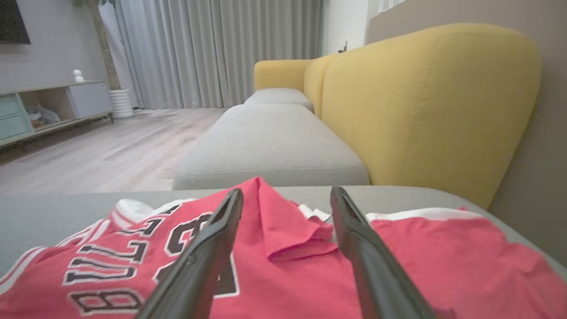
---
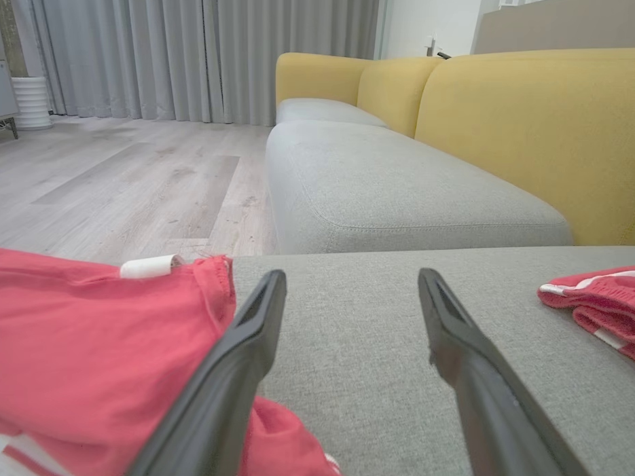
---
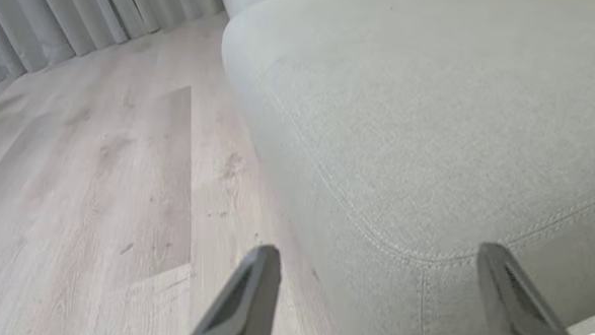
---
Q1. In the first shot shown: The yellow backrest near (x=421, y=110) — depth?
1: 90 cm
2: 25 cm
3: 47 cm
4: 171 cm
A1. 3: 47 cm

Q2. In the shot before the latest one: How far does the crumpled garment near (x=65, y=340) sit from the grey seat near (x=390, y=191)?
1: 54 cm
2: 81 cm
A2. 1: 54 cm

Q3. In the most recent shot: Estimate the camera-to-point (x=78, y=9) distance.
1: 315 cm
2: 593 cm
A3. 1: 315 cm

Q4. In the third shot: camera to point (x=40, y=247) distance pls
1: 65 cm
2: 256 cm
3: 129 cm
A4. 3: 129 cm

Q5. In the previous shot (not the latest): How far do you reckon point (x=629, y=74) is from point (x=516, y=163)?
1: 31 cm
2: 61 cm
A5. 1: 31 cm

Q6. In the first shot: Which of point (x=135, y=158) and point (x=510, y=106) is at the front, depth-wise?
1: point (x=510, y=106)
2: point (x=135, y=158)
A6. 1: point (x=510, y=106)

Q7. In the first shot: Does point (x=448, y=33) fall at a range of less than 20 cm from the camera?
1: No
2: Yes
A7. 1: No

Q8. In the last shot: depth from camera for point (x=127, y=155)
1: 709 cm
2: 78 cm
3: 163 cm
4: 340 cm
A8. 3: 163 cm

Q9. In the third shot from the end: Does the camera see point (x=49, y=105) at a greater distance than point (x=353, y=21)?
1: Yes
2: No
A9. 1: Yes

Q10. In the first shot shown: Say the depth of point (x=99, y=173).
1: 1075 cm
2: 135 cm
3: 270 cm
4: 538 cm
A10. 2: 135 cm

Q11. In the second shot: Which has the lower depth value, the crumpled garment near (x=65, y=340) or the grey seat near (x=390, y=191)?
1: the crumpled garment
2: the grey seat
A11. 1: the crumpled garment

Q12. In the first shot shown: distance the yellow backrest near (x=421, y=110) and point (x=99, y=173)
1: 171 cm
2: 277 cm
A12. 1: 171 cm

